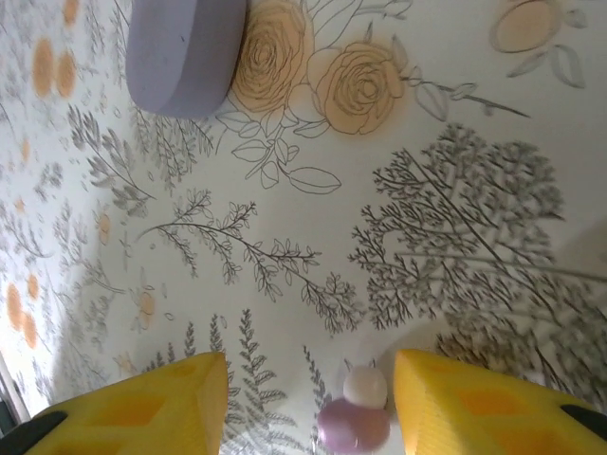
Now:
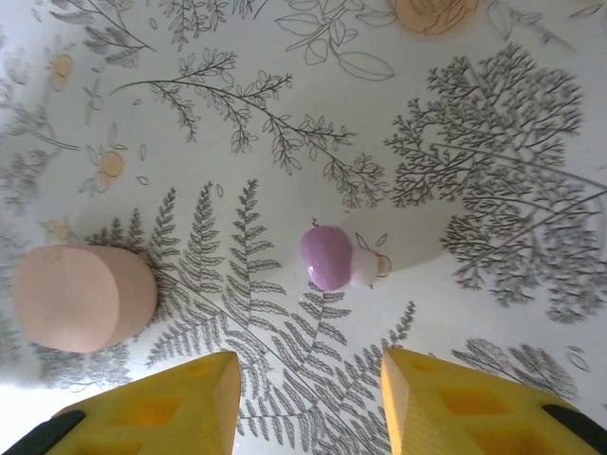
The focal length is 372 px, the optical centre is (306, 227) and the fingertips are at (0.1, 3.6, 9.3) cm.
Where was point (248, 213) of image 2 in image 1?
[249, 343]
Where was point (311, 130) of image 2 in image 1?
[281, 254]
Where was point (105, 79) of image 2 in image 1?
[130, 229]
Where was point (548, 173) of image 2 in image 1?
[538, 274]
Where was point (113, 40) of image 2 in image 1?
[129, 196]
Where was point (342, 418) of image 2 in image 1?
out of view
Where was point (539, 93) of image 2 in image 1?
[499, 176]
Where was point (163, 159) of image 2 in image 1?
[179, 296]
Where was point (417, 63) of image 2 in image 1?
[360, 167]
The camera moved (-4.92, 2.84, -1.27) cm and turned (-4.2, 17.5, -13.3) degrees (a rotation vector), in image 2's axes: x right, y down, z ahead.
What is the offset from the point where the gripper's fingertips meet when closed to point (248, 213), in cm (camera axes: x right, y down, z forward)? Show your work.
In image 1: (249, 343)
Lens distortion: small
With the camera's turn undone = (249, 343) rotated by (4.2, -17.5, 13.3) degrees = (101, 293)
Disparity in x = 101 − 248 = -147 px
Pixels from centre = 101 − 306 = -205 px
Depth = (focal length × move right − pixels from centre × move ahead) / disparity = (372 × (-4.92) − (-205) × (-1.27)) / (-147) = (-1830.24 − 260.35) / (-147) = -2090.59 / (-147) = 14.2 cm
Right of the camera = (x − centre x) × depth / focal length = (248 − 306) × 14.2 / 372 = -2.2 cm
Down from the camera = (y − centre y) × depth / focal length = (213 − 227) × 14.2 / 372 = -0.5 cm
From the fingertips = (right, down, depth) − fingertips = (-2.2, -0.5, 14.2) − (0.1, 3.6, 9.3) = (-2.3, -4.1, 4.9) cm
Between the fingers? no
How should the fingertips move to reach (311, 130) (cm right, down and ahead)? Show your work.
In image 1: (281, 254)
Lens distortion: small
With the camera's turn undone = (281, 254) rotated by (4.2, -17.5, 13.3) degrees = (159, 207)
Disparity in x = 159 − 311 = -152 px
Pixels from centre = 159 − 306 = -147 px
Depth = (focal length × move right − pixels from centre × move ahead) / disparity = (372 × (-4.92) − (-147) × (-1.27)) / (-152) = (-1830.24 − 186.69) / (-152) = -2016.93 / (-152) = 13.3 cm
Right of the camera = (x − centre x) × depth / focal length = (311 − 306) × 13.3 / 372 = 0.2 cm
Down from the camera = (y − centre y) × depth / focal length = (130 − 227) × 13.3 / 372 = -3.5 cm
From the fingertips = (right, down, depth) − fingertips = (0.2, -3.5, 13.3) − (0.1, 3.6, 9.3) = (0.1, -7.1, 4.0) cm
Between the fingers? no
